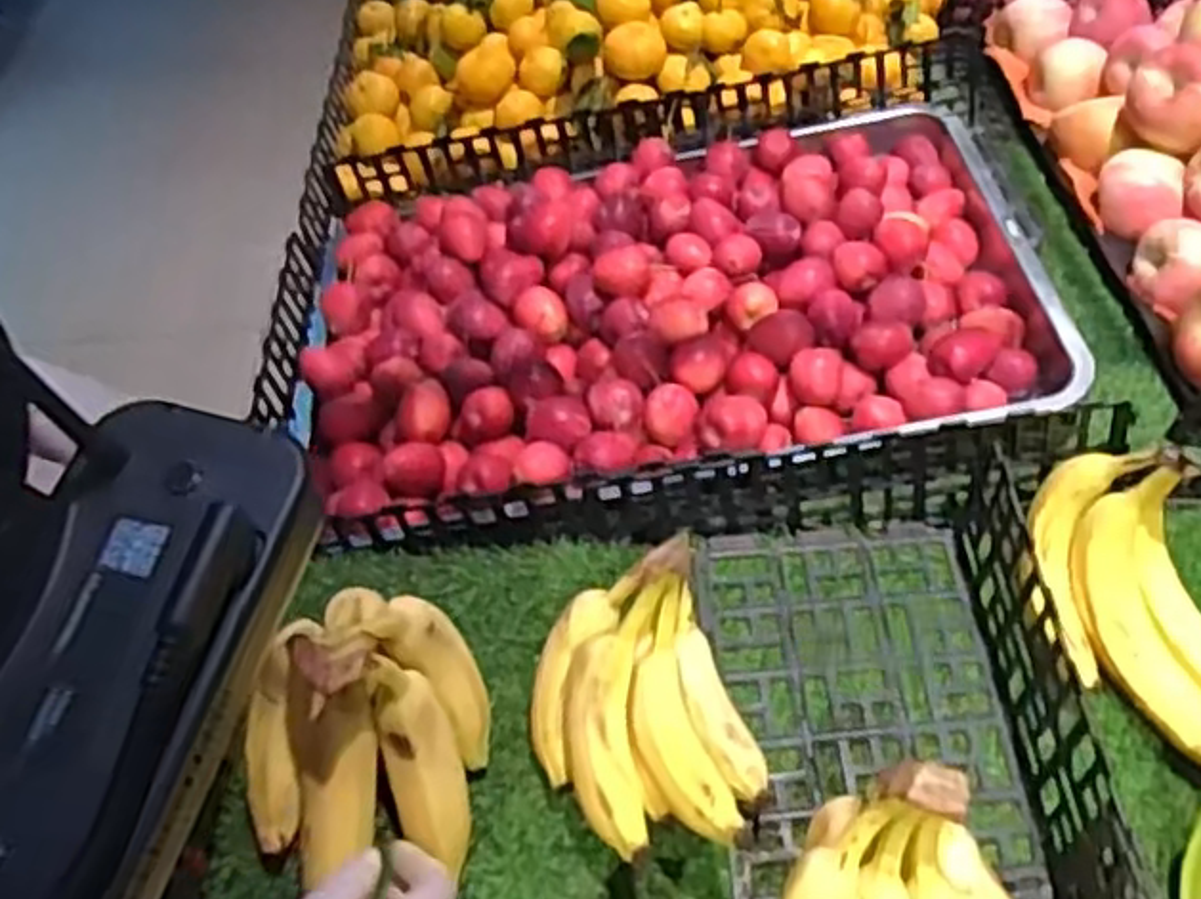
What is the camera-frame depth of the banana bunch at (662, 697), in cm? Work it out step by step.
Opposite edges: (639, 559), (737, 843)
True size across the view ≈ 17.3 cm
Size in the image = sqrt((737 - 639)^2 + (843 - 559)^2) = 300 px
Focal length ≈ 1130 px
Distance from the camera = focal length * true size / size in the image = 1130 * 17.3 / 300 = 65.2 cm
